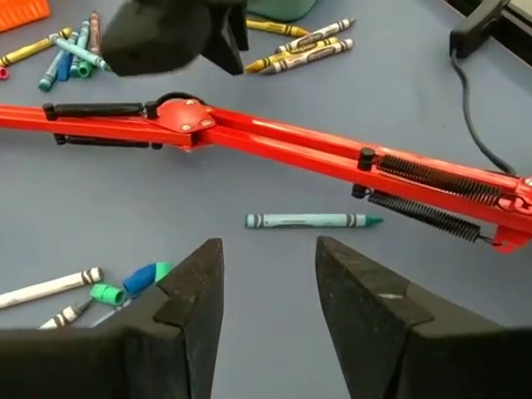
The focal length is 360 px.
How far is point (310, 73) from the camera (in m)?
0.32
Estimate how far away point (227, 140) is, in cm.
24.0
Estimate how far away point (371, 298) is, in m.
0.07
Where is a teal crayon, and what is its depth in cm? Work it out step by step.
Pixel: (311, 222)
Edge pixels: (244, 221), (382, 220)
Size in the image = √((382 - 244)² + (221 - 220)²) = 138 px
Physical size ≈ 9.1 cm
Depth = focal length · physical size / size in the image = 360 · 9.1 / 138 = 23.7 cm
